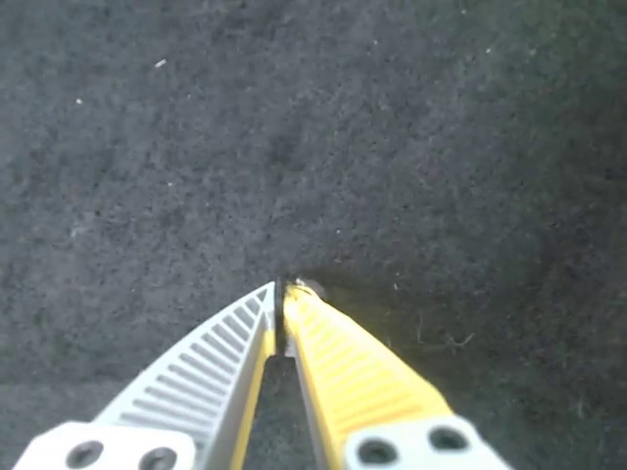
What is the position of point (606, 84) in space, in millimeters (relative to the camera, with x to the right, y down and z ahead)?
(77, -37, 112)

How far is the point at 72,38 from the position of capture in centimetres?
11.9

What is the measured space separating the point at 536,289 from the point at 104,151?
12.4 cm

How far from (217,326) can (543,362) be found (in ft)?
0.296

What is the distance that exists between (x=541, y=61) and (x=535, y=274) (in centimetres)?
5.5

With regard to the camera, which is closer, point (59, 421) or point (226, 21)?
point (226, 21)

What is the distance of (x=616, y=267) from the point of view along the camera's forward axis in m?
0.120

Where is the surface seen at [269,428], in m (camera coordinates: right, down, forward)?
(-0.010, 0.059, 0.132)

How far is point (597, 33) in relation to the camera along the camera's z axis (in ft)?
0.363

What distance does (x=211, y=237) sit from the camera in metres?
0.124

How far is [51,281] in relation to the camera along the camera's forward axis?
0.425 ft

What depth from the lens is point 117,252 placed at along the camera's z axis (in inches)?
4.99

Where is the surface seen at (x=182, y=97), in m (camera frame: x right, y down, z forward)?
(-0.032, -0.035, 0.119)

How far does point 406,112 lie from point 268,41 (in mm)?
40

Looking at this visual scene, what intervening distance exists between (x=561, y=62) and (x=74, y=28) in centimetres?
12.6

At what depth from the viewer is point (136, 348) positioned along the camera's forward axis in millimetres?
131

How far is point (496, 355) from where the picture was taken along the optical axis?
0.410 feet

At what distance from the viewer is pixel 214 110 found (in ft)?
0.390

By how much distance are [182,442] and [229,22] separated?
0.098 meters
